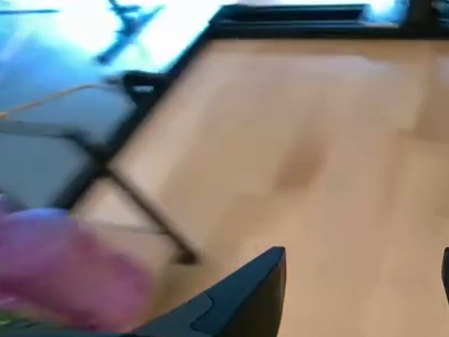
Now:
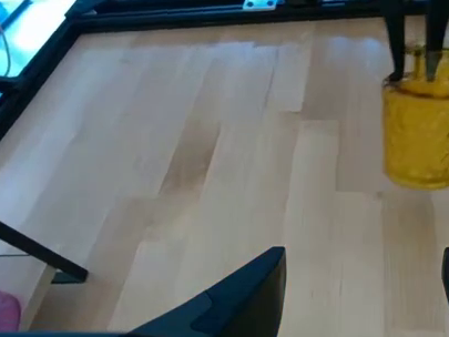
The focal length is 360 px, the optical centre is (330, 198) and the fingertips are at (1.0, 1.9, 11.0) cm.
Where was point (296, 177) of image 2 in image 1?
[403, 197]
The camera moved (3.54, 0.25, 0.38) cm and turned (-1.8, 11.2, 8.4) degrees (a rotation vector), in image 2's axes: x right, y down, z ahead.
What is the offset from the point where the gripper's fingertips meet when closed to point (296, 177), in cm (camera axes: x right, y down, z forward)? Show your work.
Match in image 1: (403, 197)
Lens distortion: small
Corrected for the turn = (403, 197) rotated by (1.8, -11.2, -8.4) degrees = (330, 180)
Shift in x = 330 - 296 = 34 px
Pixels from centre = 330 - 330 = 0 px
Depth = (focal length × move right - pixels from centre × move ahead) / shift = (360 × 3.54 - 0 × 0.38) / 34 = (1274.4 - 0) / 34 = 1274.4 / 34 = 37.5 cm
Right of the camera = (x - centre x) × depth / focal length = (296 - 330) × 37.5 / 360 = -3.5 cm
Down from the camera = (y - centre y) × depth / focal length = (177 - 198) × 37.5 / 360 = -2.2 cm
From the fingertips = (right, down, depth) - fingertips = (-3.5, -2.2, 37.5) - (1.0, 1.9, 11.0) = (-4.5, -4.1, 26.5) cm
Would closing now pinch that exact spot? no
